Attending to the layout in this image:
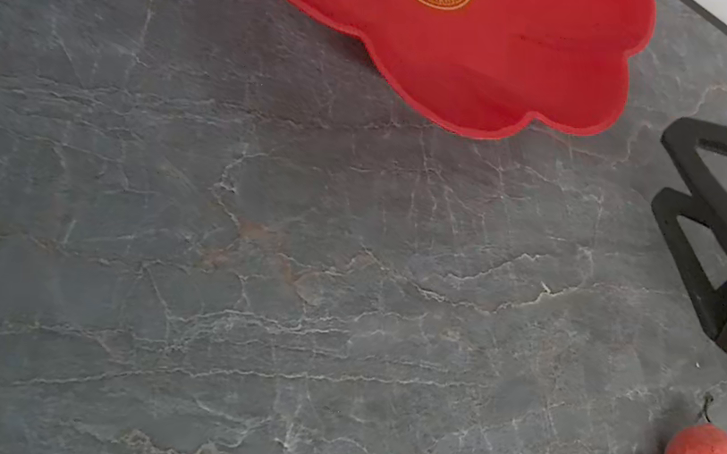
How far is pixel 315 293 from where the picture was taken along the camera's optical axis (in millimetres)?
274

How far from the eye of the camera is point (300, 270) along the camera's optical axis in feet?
0.903

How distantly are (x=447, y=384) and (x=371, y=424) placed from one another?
4.0 cm

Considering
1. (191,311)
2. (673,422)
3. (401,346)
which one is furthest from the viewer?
(673,422)

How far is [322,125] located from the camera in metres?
0.300

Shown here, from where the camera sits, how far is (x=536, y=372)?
29.8 centimetres

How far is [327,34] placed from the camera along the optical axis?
316mm

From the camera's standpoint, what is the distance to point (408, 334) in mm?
282

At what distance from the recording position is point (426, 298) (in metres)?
0.290

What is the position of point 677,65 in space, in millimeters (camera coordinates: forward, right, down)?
(415, 236, -116)

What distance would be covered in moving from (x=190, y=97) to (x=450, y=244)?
128mm

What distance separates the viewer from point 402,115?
31.8cm

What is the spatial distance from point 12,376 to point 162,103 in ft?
0.355

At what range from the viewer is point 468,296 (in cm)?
29.8

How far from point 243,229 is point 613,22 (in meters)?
0.239

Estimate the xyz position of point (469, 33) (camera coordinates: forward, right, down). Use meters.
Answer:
(0.348, 0.063, -0.105)

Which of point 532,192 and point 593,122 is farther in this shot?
point 532,192

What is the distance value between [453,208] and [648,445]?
168mm

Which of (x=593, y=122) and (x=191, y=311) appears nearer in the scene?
(x=191, y=311)

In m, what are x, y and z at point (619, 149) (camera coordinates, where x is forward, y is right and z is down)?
(0.367, 0.166, -0.048)

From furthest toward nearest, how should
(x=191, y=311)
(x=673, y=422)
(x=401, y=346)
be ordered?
1. (x=673, y=422)
2. (x=401, y=346)
3. (x=191, y=311)

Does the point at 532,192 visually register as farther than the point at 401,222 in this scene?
Yes

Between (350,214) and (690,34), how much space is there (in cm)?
32.8
